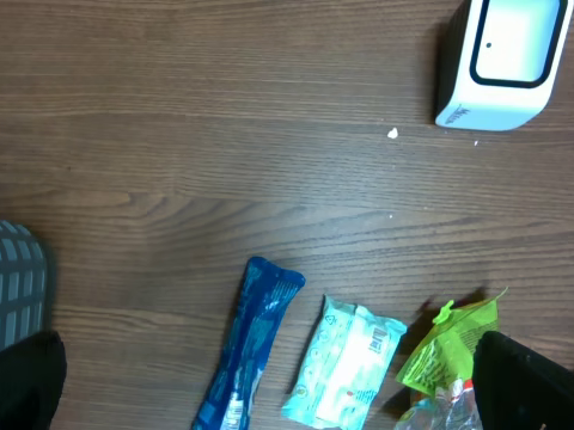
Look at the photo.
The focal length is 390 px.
<question>Estimate the distance between the camera and the spot at column 80, row 72. [centimetres]</question>
<answer>41.5</answer>
<question>What is the true 3D distance from the spot at column 486, row 294 to the spot at column 80, row 72 (centimetres)?</question>
<answer>49.9</answer>
<question>Distance of the spot at column 408, row 336 relative to the spot at column 43, row 412 (centimetres)?</question>
<answer>38.5</answer>
<question>Which is the closer of the two, the spot at column 542, row 158 or the spot at column 43, row 412?</question>
<answer>spot at column 43, row 412</answer>
<question>i need the depth for the spot at column 163, row 206
[centimetres]</question>
<answer>40.9</answer>
<question>Need depth of the spot at column 209, row 98 from the camera. [centimetres]</question>
<answer>41.9</answer>
